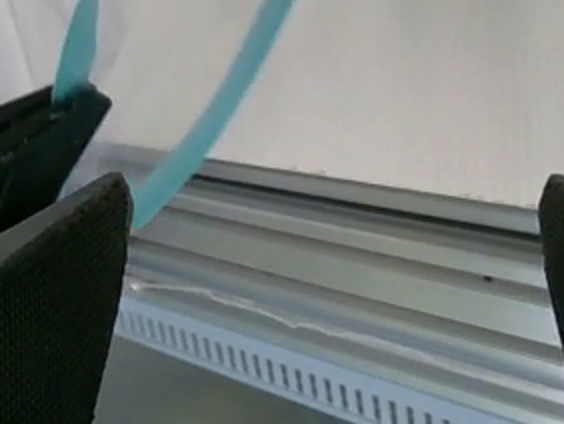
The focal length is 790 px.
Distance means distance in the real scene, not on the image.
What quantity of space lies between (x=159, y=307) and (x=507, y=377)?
0.843 feet

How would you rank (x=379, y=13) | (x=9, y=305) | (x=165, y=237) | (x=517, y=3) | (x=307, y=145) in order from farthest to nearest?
(x=165, y=237) > (x=307, y=145) > (x=379, y=13) > (x=517, y=3) > (x=9, y=305)

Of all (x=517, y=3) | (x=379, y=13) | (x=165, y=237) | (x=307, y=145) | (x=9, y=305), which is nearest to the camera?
(x=9, y=305)

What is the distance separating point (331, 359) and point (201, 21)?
204 mm

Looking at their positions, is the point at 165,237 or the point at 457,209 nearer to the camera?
the point at 457,209

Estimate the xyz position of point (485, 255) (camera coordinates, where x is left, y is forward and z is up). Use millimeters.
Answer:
(-95, 365, -20)

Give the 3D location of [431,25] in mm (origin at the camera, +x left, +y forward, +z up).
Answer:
(-65, 334, 82)

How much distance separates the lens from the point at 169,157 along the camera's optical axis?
473mm

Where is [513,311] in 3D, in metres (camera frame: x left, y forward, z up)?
(-0.108, 0.365, -0.046)

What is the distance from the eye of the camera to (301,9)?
0.373 metres

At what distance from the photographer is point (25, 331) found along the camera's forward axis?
10.6 centimetres

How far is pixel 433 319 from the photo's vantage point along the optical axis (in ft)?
1.315

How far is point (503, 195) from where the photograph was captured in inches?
13.63

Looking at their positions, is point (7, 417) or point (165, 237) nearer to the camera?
point (7, 417)

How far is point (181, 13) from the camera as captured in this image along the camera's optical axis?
1.394 ft

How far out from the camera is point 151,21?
17.45 inches

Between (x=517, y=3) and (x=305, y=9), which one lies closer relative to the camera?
(x=517, y=3)

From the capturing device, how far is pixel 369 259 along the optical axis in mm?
414

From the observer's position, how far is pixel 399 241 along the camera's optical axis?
394 mm

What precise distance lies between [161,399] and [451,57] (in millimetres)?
376

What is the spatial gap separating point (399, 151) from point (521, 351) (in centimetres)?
11.1

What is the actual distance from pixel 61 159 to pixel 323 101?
18.5 centimetres

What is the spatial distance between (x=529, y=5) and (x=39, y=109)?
19.3 cm
